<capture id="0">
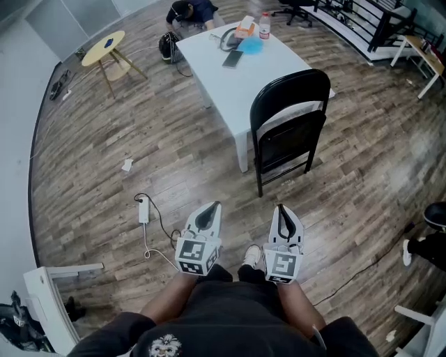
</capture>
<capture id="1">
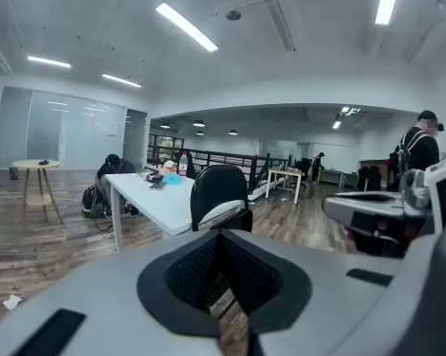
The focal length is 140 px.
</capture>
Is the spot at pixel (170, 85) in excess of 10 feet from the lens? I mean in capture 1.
yes
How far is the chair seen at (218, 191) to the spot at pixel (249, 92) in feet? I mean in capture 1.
10.8
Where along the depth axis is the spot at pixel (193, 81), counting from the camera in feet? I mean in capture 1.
13.0
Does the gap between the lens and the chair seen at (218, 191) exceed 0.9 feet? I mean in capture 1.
yes
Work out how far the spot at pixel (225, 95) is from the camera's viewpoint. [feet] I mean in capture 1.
11.3
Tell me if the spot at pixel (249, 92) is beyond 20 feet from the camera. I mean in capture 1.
no
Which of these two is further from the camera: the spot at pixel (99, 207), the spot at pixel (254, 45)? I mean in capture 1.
spot at pixel (254, 45)
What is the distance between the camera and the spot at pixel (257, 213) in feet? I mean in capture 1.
8.8
